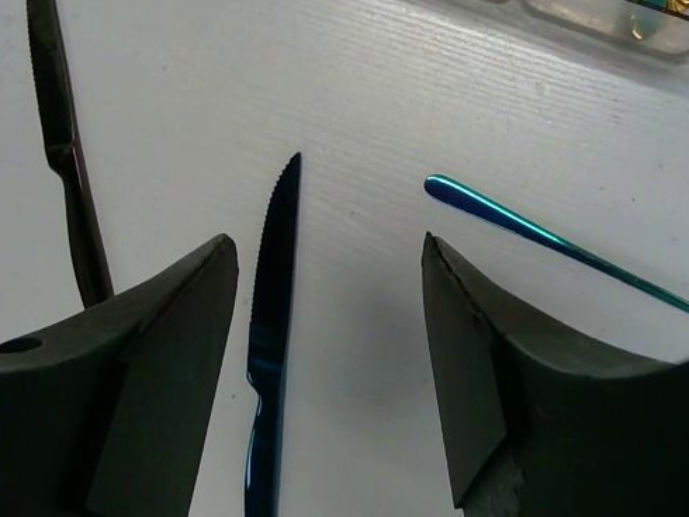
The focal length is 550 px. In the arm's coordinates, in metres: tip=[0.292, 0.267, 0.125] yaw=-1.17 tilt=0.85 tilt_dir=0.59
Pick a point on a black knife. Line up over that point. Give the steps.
Black knife: at (47, 45)
Going straight down, the gripper lands at: (388, 209)
Error right in the picture ≈ -0.176 m
Error up in the picture ≈ 0.080 m
Picture right, in the arm's axes = (cos(yaw), sin(yaw)) = (cos(-1.17), sin(-1.17)) = (0.390, -0.921)
Picture up, in the arm's axes = (-sin(yaw), cos(yaw)) = (0.921, 0.390)
Move = error right × picture right + error up × picture up = -0.176 × (0.390, -0.921) + 0.080 × (0.921, 0.390) = (0.005, 0.193) m
Target = tip + move = (0.292, 0.267) + (0.005, 0.193) = (0.297, 0.460) m
Distance to move = √(0.005² + 0.193²) = 0.193 m
Already lined up (within 0.02 m)? 0.193 ≥ 0.02, so no
